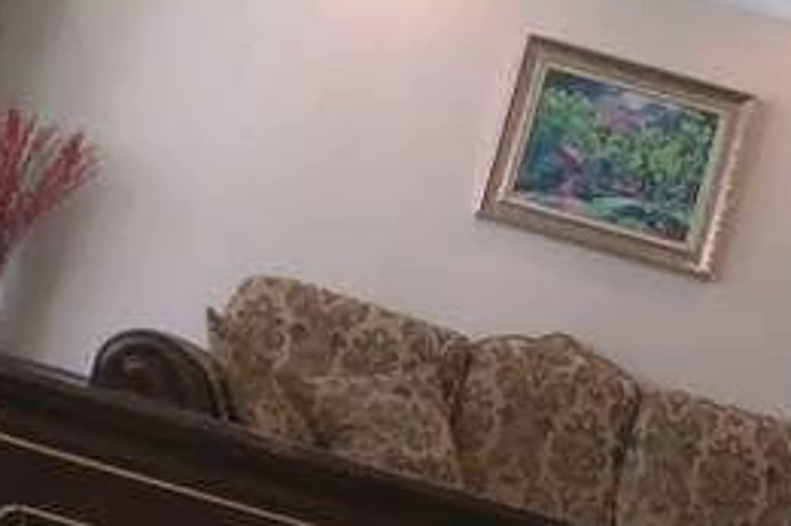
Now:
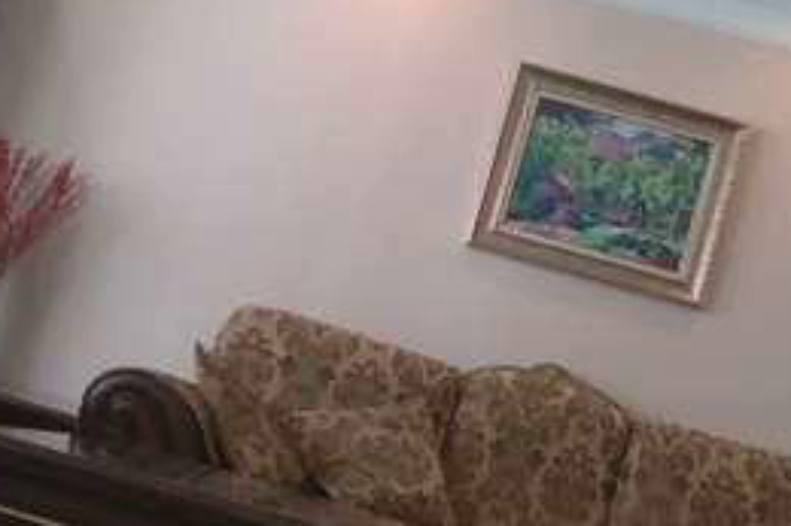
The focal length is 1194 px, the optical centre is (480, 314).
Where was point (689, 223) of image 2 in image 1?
[697, 194]
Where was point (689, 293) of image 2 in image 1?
[697, 264]
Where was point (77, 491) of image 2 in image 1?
[94, 430]
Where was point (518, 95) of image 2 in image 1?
[527, 68]
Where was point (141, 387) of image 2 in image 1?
[154, 348]
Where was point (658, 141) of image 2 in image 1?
[666, 113]
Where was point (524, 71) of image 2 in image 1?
[533, 43]
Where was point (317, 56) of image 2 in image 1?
[326, 28]
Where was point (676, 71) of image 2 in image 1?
[684, 44]
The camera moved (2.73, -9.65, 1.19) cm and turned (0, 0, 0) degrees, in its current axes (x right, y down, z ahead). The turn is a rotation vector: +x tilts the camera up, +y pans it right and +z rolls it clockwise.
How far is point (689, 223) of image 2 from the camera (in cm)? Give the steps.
In image 1: (697, 194)
Lens distortion: small
Without the rotation = (697, 194) rotated by (0, 0, 0) degrees = (697, 194)
Parallax in y = 194 - 223 = -29 px
Pixels from centre = 194 - 314 = -120 px
Depth = (focal length · move down - pixels from centre · move ahead) / parallax = (1194 · (-9.65) - (-120) · 1.19) / (-29) = (-11522.1 - (-142.8)) / (-29) = -11379.3 / (-29) = 392.4 cm
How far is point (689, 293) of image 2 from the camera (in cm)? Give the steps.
In image 1: (697, 264)
Lens distortion: small
Without the rotation = (697, 264) rotated by (0, 0, 0) degrees = (697, 264)
Parallax in y = 264 - 293 = -29 px
Pixels from centre = 264 - 314 = -50 px
Depth = (focal length · move down - pixels from centre · move ahead) / parallax = (1194 · (-9.65) - (-50) · 1.19) / (-29) = (-11522.1 - (-59.5)) / (-29) = -11462.6 / (-29) = 395.3 cm
